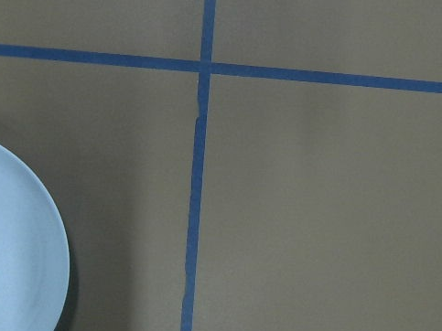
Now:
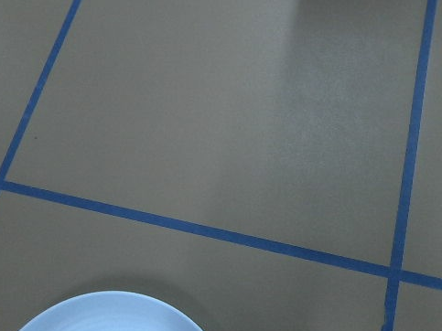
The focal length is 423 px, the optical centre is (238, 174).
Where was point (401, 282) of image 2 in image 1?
[211, 75]
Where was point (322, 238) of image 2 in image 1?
[129, 40]
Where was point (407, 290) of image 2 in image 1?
[217, 81]
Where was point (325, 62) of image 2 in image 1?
out of view
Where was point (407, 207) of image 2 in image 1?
out of view
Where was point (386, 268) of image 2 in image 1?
[196, 63]
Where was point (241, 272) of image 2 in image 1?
[47, 88]
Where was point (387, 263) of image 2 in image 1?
[197, 58]
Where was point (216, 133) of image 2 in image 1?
out of view
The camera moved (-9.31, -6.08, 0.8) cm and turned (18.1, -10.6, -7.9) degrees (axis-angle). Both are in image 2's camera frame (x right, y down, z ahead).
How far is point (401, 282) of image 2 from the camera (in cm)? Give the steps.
In image 1: (211, 75)
Lens distortion: small
Corrected for the turn = (211, 75) rotated by (-18.1, 10.6, 7.9) degrees = (294, 213)
Disparity in x = 294 - 401 = -107 px
Pixels from centre = 294 - 238 = 56 px
Depth = (focal length * move right - pixels from centre * move ahead) / disparity = (423 * (-9.31) - 56 * 0.8) / (-107) = (-3938.13 - 44.8) / (-107) = -3982.93 / (-107) = 37.2 cm
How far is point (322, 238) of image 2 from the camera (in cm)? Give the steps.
In image 1: (129, 40)
Lens distortion: small
Corrected for the turn = (129, 40) rotated by (-18.1, 10.6, 7.9) degrees = (222, 172)
Disparity in x = 222 - 322 = -100 px
Pixels from centre = 222 - 238 = -16 px
Depth = (focal length * move right - pixels from centre * move ahead) / disparity = (423 * (-9.31) - (-16) * 0.8) / (-100) = (-3938.13 - (-12.8)) / (-100) = -3925.33 / (-100) = 39.3 cm
